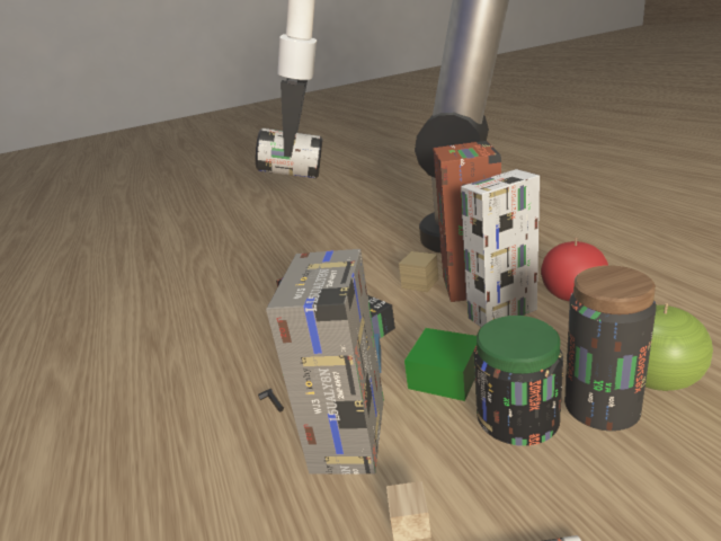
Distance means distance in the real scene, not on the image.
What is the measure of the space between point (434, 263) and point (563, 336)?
21.2 cm

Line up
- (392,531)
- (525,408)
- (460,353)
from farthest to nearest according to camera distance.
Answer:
(460,353), (525,408), (392,531)

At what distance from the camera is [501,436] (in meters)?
0.45

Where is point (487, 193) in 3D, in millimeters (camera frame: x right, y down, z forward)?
(136, -83, 542)

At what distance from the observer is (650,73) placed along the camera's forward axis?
201.1 cm

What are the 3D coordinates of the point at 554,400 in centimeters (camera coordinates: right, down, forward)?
(16.7, 11.2, 43.5)

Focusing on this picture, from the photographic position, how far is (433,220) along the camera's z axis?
870 millimetres

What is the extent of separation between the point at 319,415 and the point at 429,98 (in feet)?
6.67

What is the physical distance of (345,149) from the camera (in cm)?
158.9

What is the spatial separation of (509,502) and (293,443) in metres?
0.21

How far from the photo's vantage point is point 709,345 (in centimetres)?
45.7

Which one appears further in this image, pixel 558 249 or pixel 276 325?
pixel 558 249

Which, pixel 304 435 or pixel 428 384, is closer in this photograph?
pixel 304 435

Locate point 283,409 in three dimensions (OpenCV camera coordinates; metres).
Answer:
(-0.083, 0.149, 0.541)

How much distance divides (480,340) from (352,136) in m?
1.41

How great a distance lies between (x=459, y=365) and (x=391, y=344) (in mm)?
130

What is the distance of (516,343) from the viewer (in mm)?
431

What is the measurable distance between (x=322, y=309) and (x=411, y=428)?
0.19m

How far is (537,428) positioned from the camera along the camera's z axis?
439 millimetres

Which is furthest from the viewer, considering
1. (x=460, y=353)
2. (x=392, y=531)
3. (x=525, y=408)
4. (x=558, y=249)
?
(x=558, y=249)

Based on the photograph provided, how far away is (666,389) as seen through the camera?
1.543 feet

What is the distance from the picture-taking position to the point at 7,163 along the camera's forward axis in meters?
2.26
